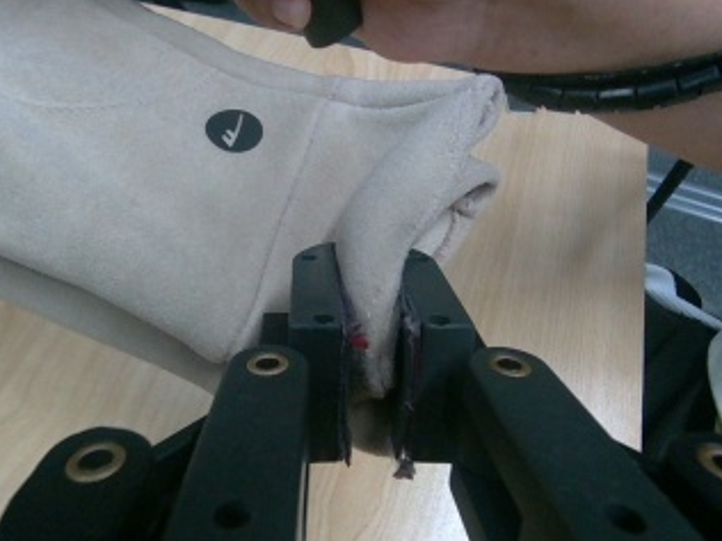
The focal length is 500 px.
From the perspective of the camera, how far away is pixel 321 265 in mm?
99

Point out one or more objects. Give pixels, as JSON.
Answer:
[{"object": "small round black logo", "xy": [234, 133]}]

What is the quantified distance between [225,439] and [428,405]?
0.04 m

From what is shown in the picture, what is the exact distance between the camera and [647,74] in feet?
0.54

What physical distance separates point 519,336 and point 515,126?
180 millimetres

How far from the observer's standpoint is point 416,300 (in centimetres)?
8.7

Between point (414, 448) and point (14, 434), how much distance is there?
24.5 centimetres

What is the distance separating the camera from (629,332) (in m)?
0.30

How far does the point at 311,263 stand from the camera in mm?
100

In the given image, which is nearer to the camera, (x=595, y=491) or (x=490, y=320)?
(x=595, y=491)

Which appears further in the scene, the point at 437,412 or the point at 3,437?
the point at 3,437

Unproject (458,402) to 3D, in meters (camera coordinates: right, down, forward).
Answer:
(0.015, 0.021, 0.080)

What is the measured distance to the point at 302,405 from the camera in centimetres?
6.3

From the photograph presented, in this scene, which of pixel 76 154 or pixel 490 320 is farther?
pixel 490 320

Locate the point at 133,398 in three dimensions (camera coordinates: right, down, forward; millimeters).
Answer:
(-120, 68, 251)

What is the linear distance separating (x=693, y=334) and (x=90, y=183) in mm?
385

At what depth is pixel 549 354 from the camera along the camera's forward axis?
285mm

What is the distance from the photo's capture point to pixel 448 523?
0.762 feet
